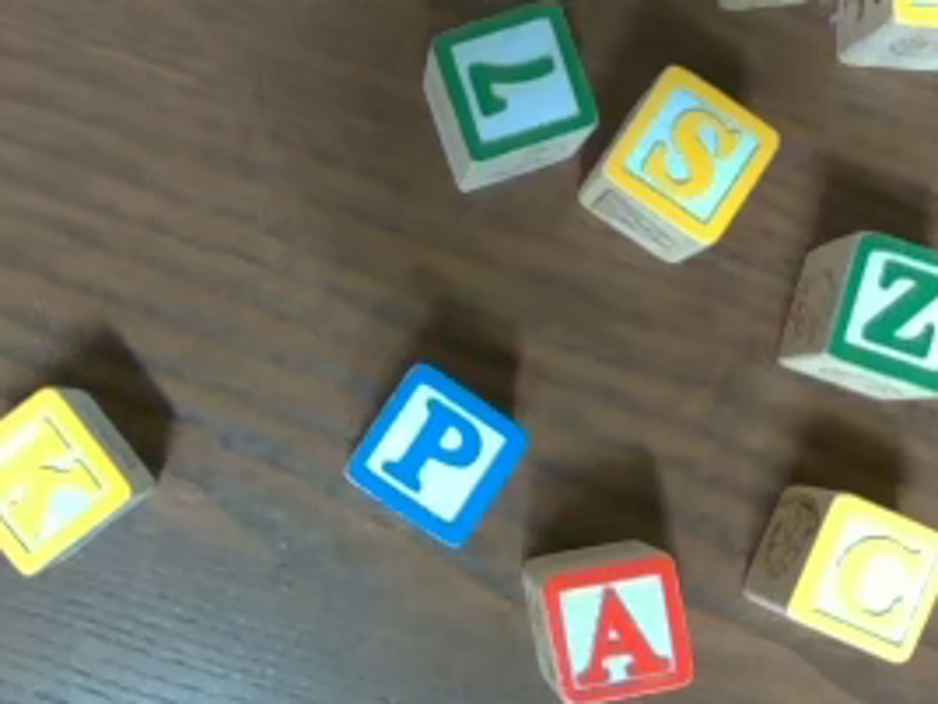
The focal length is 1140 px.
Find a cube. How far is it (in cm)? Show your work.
Location: (677, 169)
Edge pixels: (623, 130), (739, 209)
Size in the image = sqrt((739 - 623)^2 + (209 - 130)^2) = 140 px
Actual size ≈ 3.1 cm
Depth = focal length * actual size / size in the image = 1140 * 3.1 / 140 = 25.2 cm
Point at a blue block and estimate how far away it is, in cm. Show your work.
Location: (446, 446)
Edge pixels: (400, 512), (478, 395)
Size in the image = sqrt((478 - 400)^2 + (512 - 395)^2) = 141 px
Actual size ≈ 3.0 cm
Depth = focal length * actual size / size in the image = 1140 * 3.0 / 141 = 24.3 cm
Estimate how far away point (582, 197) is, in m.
0.270
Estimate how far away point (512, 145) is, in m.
0.247
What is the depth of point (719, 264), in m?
0.278
